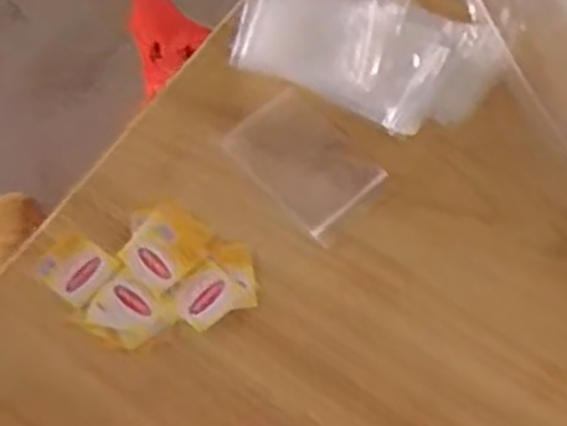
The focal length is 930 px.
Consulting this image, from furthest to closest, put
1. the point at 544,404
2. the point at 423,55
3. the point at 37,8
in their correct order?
1. the point at 37,8
2. the point at 423,55
3. the point at 544,404

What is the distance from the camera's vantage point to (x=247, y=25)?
25.90 inches

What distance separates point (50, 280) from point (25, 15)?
849 millimetres

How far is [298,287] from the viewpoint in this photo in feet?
1.922

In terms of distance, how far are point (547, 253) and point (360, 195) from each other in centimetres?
12.2

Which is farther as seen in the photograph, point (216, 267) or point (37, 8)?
point (37, 8)

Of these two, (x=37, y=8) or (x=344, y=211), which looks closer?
(x=344, y=211)

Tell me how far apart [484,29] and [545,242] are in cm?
16.2

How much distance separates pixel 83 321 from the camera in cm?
57.0

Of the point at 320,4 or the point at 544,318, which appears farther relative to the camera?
the point at 320,4

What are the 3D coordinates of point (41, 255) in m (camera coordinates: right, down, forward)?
(-0.152, 0.026, 0.586)

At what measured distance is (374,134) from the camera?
62.1 centimetres

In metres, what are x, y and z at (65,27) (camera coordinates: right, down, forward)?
(-0.317, -0.268, 1.325)

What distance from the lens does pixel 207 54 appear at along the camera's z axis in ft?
2.167

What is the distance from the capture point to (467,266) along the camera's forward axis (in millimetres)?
594

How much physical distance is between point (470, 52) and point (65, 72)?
81.6 centimetres

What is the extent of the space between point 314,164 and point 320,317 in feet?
0.337

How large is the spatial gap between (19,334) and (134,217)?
0.333 ft

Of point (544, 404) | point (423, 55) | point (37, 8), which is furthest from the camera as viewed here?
point (37, 8)

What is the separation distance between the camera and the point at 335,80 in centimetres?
62.4

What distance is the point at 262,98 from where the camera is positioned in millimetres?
641

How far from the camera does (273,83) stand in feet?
2.102

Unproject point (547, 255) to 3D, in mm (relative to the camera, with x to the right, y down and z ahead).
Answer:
(164, 25, 593)
